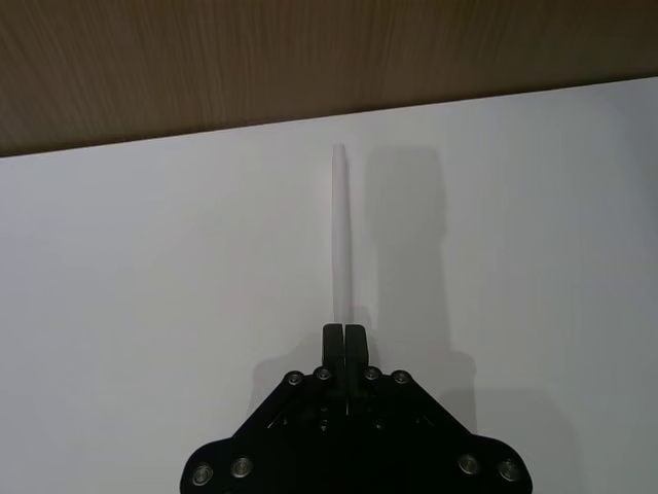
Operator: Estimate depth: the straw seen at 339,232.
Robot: 21.2 cm.
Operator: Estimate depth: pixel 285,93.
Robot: 28.4 cm.
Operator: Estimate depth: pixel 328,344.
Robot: 16.1 cm.
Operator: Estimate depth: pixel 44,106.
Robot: 24.1 cm.
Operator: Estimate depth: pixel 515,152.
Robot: 26.1 cm.
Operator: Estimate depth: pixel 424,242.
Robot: 21.3 cm.
